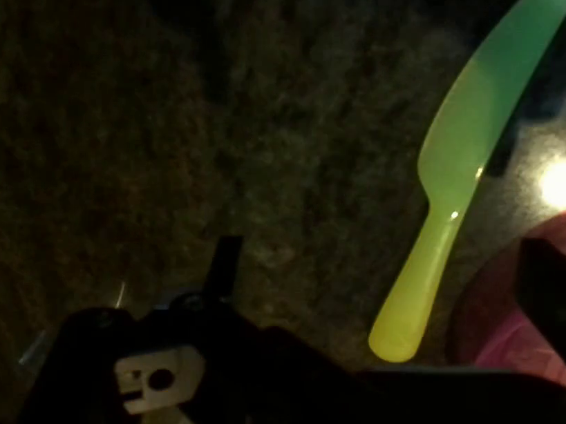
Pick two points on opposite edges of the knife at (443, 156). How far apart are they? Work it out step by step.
Actual size ~ 2.3 cm
Edges: (421, 147), (482, 174)
Size in pixels = sqrt((482 - 421)**2 + (174 - 147)**2) = 67 px
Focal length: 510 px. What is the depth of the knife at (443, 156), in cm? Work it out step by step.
Depth = focal length * actual size / size in pixels = 510 * 2.3 / 67 = 17.5 cm
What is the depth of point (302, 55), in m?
0.172
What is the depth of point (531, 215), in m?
0.185
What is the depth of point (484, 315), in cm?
20.5
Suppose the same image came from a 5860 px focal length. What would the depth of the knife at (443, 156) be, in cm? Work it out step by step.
Depth = focal length * actual size / size in pixels = 5860 * 2.3 / 67 = 201.2 cm
